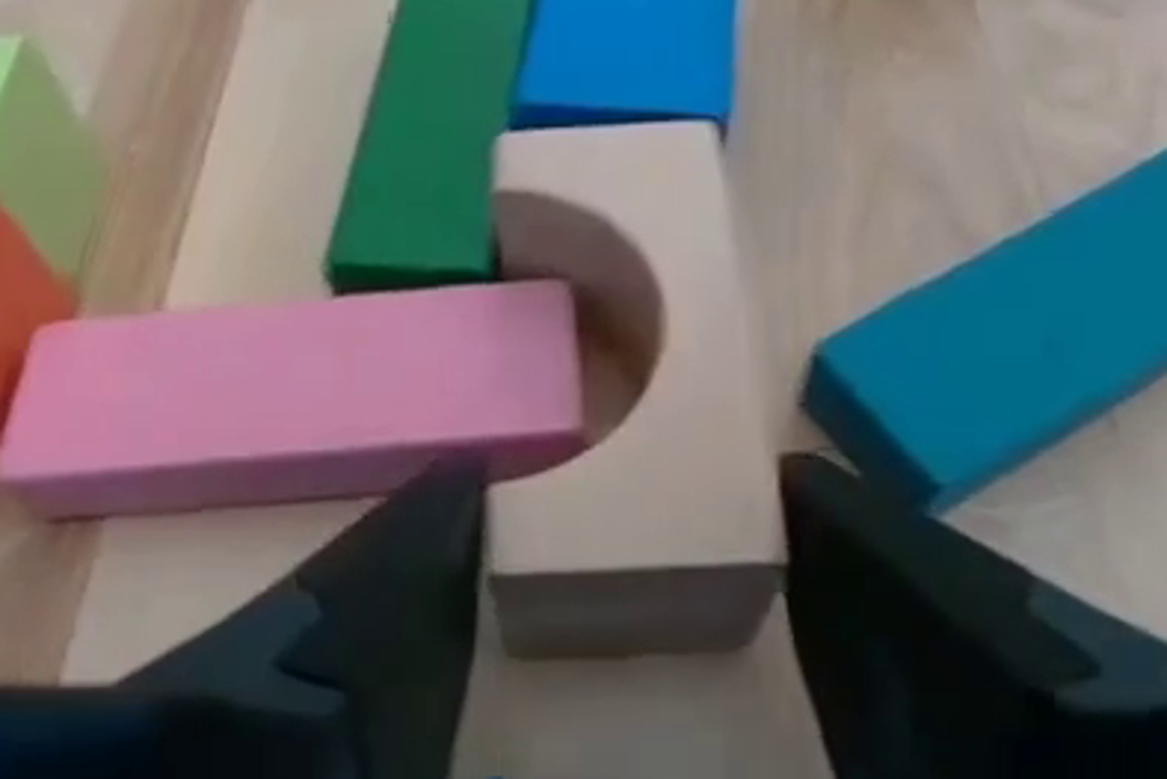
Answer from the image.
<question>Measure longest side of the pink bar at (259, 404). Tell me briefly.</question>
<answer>Somewhere around 0.074 metres.</answer>
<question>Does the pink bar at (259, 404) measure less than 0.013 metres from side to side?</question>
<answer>No</answer>
